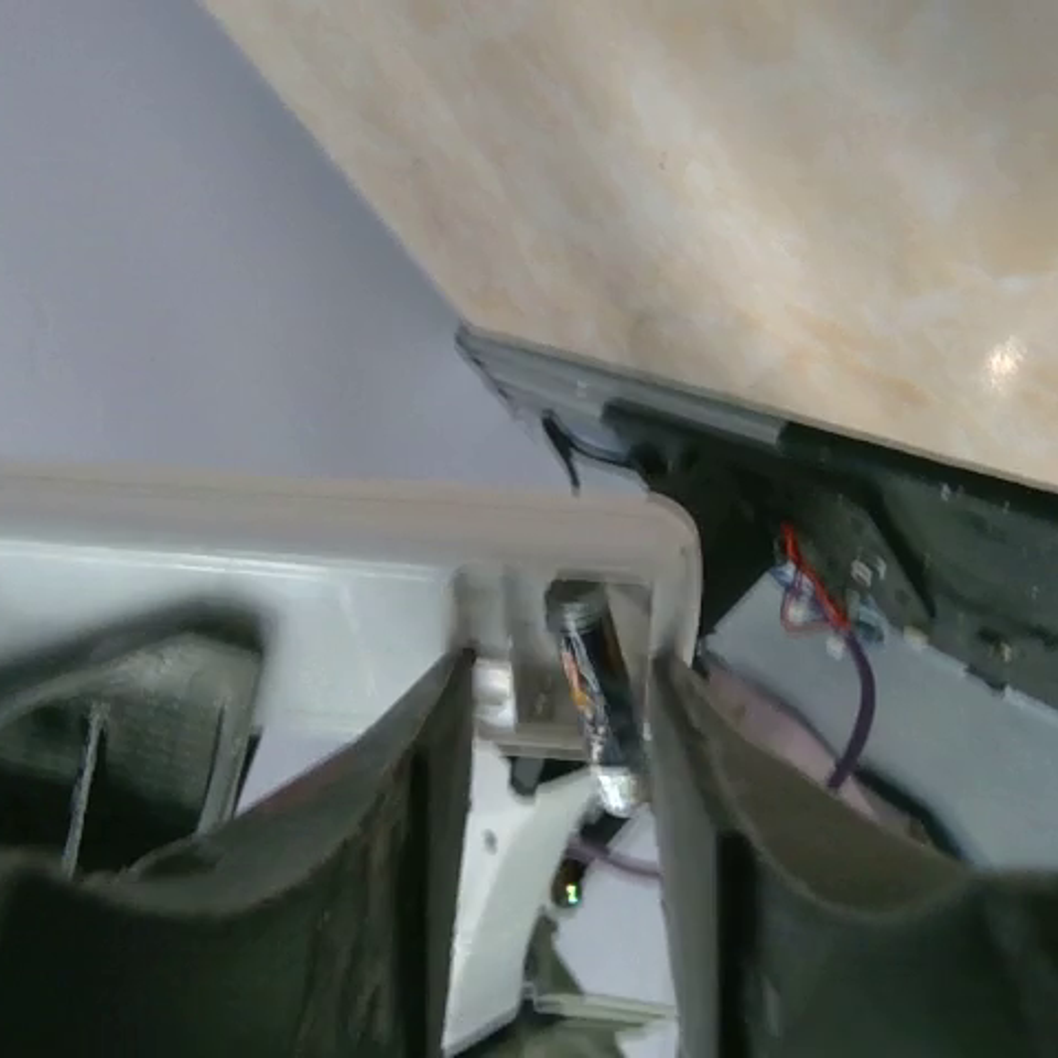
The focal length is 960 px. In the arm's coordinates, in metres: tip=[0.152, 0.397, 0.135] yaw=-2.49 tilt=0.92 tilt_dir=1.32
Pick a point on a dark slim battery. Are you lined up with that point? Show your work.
Dark slim battery: at (587, 662)
Going straight down, the gripper lands at: (561, 666)
Error right in the picture: about 0.003 m
Error up in the picture: about 0.009 m
Picture right, in the arm's axes = (cos(yaw), sin(yaw)) = (cos(-2.49), sin(-2.49)) = (-0.795, -0.606)
Picture up, in the arm's axes = (-sin(yaw), cos(yaw)) = (0.606, -0.795)
Move = error right * picture right + error up * picture up = 0.003 * (-0.795, -0.606) + 0.009 * (0.606, -0.795) = (0.003, -0.009) m
Goal = tip + move = (0.152, 0.397) + (0.003, -0.009) = (0.155, 0.388) m
Distance to move = sqrt(0.003^2 + (-0.009)^2) = 0.009 m
Lined up (within 0.02 m)? 0.009 < 0.02, so yes
